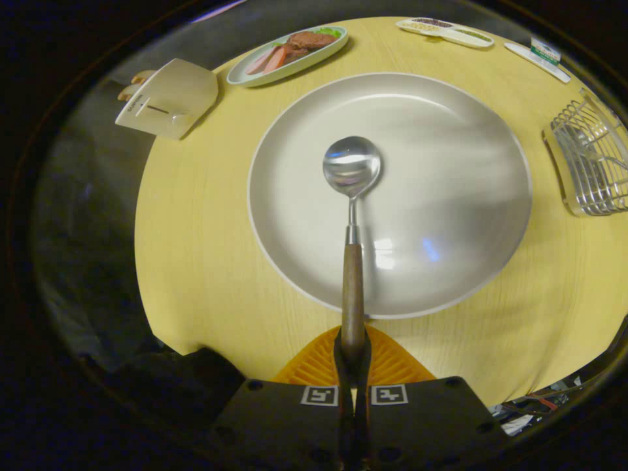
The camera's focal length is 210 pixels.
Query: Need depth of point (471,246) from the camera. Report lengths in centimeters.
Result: approx. 11.2 cm
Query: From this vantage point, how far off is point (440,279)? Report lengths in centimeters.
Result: approx. 11.8 cm
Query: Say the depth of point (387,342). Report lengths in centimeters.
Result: approx. 10.2 cm
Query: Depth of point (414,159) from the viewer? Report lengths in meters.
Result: approx. 0.136 m
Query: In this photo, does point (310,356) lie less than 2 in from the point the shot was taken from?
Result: no
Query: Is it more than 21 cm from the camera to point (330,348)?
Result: no
